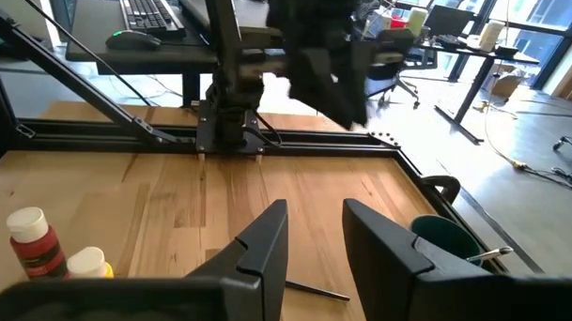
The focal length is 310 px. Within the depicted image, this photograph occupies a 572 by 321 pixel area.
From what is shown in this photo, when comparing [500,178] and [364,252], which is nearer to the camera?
[364,252]

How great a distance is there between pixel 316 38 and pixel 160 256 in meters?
0.320

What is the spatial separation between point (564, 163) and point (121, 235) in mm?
3638

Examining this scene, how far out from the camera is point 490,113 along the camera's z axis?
3507 millimetres

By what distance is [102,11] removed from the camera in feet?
3.243

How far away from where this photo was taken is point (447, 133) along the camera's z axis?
9.350 ft

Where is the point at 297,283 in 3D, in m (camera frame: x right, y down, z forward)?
(0.014, 0.155, 0.382)

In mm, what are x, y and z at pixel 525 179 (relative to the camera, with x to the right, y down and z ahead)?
(1933, 155, 2396)

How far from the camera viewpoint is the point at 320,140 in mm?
673

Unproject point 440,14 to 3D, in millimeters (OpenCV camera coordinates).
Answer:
(1237, -1166, 2371)

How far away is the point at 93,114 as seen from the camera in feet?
1.993

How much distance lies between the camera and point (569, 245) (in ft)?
5.974

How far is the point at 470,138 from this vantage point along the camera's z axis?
2857mm

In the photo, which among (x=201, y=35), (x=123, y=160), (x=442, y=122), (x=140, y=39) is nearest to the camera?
(x=123, y=160)

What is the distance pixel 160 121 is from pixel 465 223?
0.615 metres

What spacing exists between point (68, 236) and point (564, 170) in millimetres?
3528

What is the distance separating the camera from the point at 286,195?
1.708 ft

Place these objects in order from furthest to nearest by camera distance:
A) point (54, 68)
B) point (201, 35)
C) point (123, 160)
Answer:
point (201, 35)
point (123, 160)
point (54, 68)

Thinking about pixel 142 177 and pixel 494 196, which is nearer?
pixel 142 177

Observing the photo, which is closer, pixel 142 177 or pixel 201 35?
pixel 142 177

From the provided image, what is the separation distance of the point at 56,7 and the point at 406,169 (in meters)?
3.511

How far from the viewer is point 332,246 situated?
0.446 metres

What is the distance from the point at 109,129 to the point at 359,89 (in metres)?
0.486
